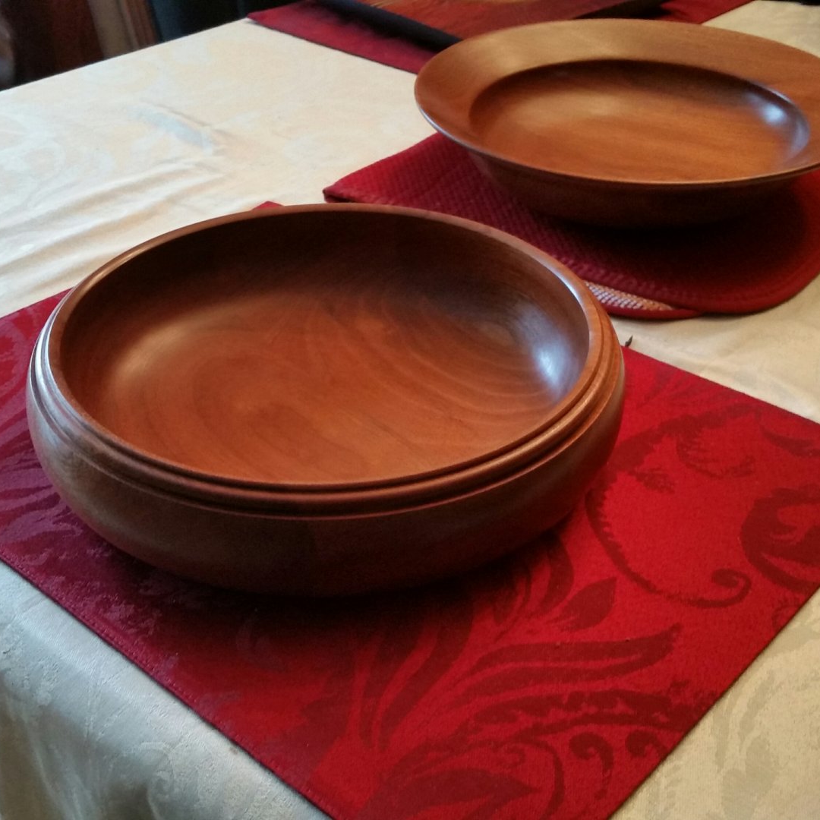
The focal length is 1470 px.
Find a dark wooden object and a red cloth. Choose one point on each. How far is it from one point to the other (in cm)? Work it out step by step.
Dark wooden object: pixel (325, 398), depth ≈ 75.0 cm
Red cloth: pixel (688, 253), depth ≈ 92.2 cm
Offset across the image ≈ 23.7 cm
Depth offset = 92.2 - 75.0 = 17.2 cm
Distance = √(offset across the image² + depth offset²) = √(23.7² + 17.2²) = 29.3 cm
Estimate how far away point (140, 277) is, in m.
0.77
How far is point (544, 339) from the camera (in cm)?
75.8
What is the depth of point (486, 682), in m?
0.65
